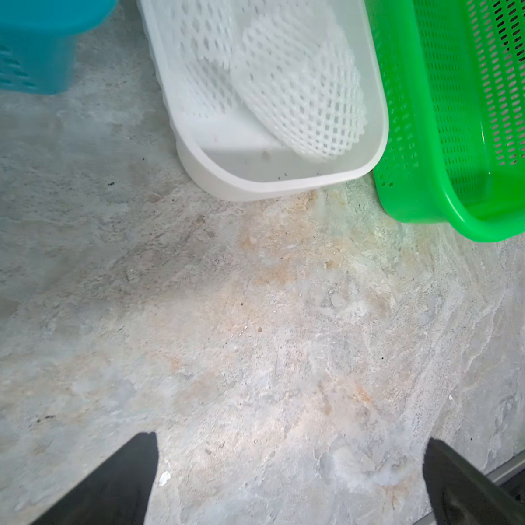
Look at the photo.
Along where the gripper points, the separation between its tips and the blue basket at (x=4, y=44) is 9.3 cm.
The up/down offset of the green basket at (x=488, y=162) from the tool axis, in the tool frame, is 3.8 cm up.
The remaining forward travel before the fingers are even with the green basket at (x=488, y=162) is 34.1 cm.
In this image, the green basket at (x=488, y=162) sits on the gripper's right.
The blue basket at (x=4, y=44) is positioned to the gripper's left.
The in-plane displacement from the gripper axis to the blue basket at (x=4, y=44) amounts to 12.4 cm left and 11.5 cm up.
